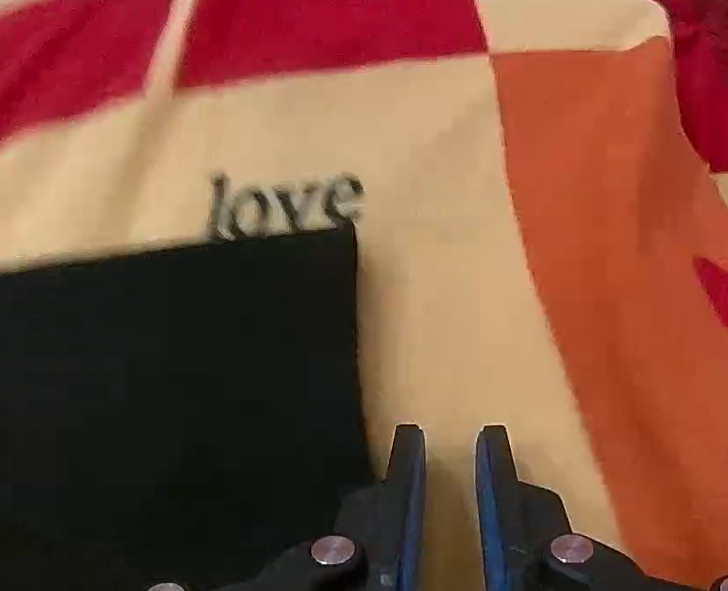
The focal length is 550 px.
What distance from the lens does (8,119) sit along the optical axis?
0.200m

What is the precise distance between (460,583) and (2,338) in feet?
0.514

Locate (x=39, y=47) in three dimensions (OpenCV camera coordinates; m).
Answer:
(-0.159, -0.116, 0.208)

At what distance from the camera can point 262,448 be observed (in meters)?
0.132

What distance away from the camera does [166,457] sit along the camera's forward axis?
0.427 feet

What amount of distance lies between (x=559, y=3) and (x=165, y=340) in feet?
0.692

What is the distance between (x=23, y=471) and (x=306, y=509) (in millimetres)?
83

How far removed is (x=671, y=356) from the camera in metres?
0.128

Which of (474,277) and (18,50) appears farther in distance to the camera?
(18,50)

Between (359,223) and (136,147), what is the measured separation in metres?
0.091

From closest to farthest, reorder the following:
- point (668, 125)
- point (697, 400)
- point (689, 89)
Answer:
point (697, 400) → point (668, 125) → point (689, 89)

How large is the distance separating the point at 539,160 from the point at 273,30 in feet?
0.397

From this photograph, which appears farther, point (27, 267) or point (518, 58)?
point (518, 58)

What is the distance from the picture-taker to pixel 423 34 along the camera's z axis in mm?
204

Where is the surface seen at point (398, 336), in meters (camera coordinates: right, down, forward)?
(0.010, 0.011, 0.153)

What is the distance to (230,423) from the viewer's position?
0.135 metres

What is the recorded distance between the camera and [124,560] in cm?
11.7

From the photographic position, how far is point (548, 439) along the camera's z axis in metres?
0.127

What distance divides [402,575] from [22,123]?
23.1cm

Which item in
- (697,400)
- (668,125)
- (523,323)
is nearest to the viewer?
(697,400)

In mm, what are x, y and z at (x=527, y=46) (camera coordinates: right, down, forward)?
(64, -103, 201)

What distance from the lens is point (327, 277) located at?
16.0 cm

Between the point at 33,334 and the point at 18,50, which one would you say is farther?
the point at 18,50
